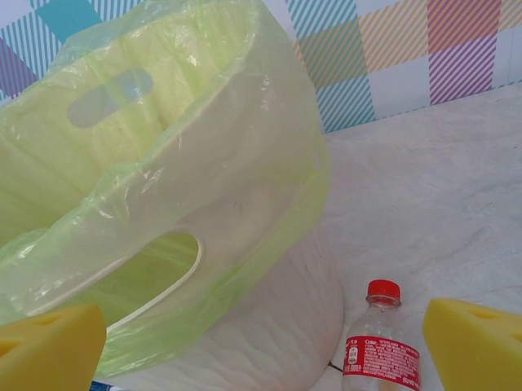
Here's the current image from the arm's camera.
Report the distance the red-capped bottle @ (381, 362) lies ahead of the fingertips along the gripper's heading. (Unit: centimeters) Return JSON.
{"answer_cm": 10.0}
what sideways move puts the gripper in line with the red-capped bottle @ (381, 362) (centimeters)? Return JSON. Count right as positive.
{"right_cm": 9.6}
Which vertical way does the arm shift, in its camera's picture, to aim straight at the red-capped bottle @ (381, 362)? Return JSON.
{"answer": "down"}
